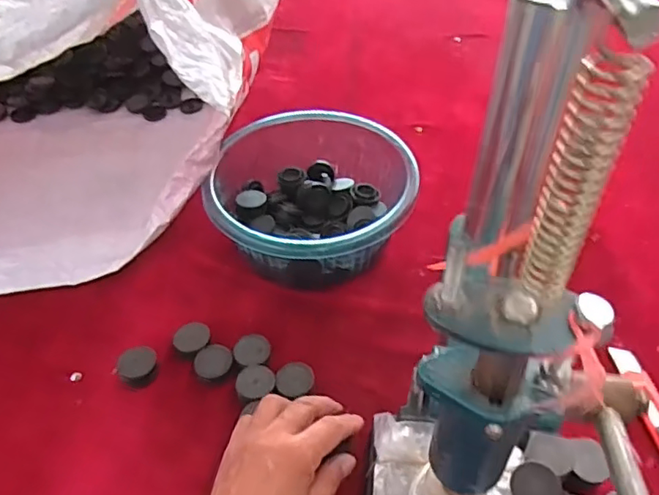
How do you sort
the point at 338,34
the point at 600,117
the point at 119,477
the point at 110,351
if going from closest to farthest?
the point at 600,117 → the point at 119,477 → the point at 110,351 → the point at 338,34

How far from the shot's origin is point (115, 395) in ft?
1.649

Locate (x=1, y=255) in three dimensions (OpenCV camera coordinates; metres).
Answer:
(-0.344, 0.008, 0.607)

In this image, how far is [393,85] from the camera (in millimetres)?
855

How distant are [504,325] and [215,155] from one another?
39.4cm

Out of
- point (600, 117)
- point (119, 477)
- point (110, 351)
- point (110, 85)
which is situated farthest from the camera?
point (110, 85)

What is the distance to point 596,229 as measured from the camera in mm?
619

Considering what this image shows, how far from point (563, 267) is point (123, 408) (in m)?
0.409

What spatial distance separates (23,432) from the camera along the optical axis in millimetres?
484

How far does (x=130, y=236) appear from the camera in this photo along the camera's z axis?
2.098 ft

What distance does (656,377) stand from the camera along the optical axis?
0.512m

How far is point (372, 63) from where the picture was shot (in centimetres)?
88.4

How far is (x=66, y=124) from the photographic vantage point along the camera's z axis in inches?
31.30

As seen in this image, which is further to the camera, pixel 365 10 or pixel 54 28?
pixel 365 10

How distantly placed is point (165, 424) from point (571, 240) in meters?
0.390

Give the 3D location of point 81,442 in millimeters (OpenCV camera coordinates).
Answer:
(-205, 161, 478)

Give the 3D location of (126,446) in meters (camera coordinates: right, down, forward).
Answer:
(-0.166, 0.162, 0.472)

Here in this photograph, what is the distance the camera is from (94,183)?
27.52 inches

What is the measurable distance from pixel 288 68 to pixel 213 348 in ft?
1.669

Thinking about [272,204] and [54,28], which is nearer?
[54,28]

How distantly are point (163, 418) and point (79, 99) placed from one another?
51.0 cm

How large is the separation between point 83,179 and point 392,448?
502 millimetres

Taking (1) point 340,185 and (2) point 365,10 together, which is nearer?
(1) point 340,185
